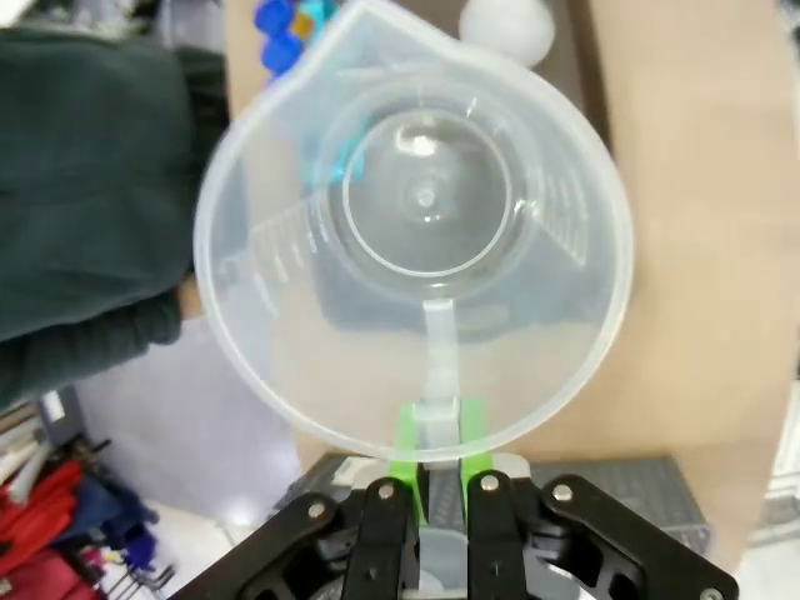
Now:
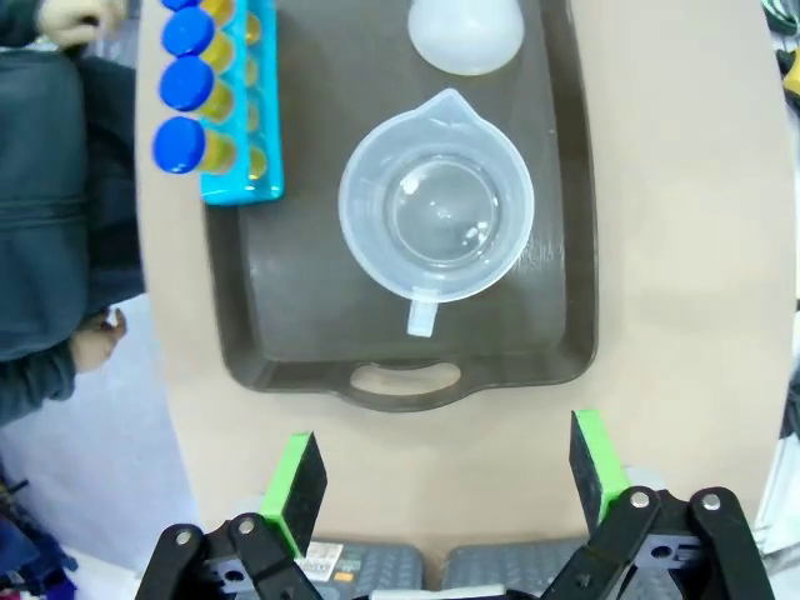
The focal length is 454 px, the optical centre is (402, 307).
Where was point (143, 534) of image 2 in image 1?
[223, 484]
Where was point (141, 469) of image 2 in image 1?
[224, 420]
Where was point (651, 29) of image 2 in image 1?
[666, 13]
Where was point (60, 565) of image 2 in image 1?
[141, 519]
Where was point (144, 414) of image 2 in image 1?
[227, 368]
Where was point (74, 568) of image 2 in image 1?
[155, 521]
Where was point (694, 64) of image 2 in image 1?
[705, 42]
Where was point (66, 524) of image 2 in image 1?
[148, 479]
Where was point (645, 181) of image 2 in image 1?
[663, 148]
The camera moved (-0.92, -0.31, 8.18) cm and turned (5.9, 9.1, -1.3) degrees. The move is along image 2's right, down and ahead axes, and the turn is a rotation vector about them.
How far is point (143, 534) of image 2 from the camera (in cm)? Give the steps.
In image 1: (223, 484)
Lens distortion: too large to triangulate
Depth by eye ≈ 158.1 cm
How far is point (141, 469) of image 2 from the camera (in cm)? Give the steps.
In image 1: (224, 420)
Lens distortion: too large to triangulate
Depth by eye ≈ 150.6 cm
